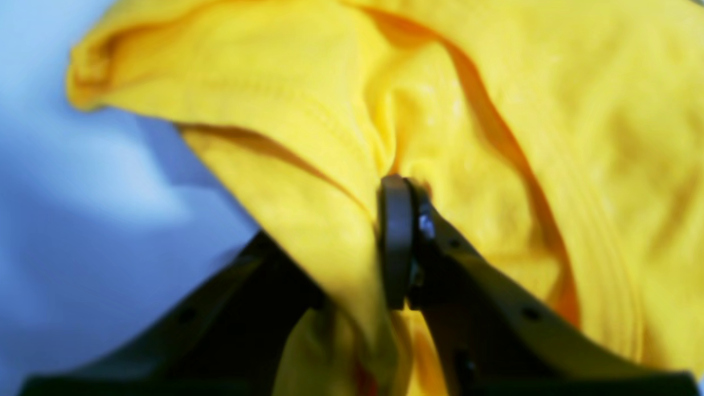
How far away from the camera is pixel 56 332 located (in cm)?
12.2

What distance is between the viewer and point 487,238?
0.12 m

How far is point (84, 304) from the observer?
120 millimetres

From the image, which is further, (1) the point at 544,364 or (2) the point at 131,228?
(2) the point at 131,228

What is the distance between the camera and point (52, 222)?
0.12 m

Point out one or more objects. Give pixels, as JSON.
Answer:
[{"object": "T-shirt", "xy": [310, 106]}]

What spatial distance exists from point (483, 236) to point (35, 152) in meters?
0.17

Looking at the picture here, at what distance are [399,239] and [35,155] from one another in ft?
0.43

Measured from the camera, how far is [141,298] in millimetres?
120

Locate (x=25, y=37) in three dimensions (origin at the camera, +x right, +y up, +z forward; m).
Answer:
(-0.111, 0.054, 0.106)

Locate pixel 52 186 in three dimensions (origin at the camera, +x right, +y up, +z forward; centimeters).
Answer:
(-10.8, 0.4, 11.3)

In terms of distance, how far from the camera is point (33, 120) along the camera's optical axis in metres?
0.11

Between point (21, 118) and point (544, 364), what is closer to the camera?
point (544, 364)

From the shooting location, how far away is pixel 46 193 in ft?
0.37

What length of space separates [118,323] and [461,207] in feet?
0.46

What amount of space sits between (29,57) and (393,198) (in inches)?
5.24

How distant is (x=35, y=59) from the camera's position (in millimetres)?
108
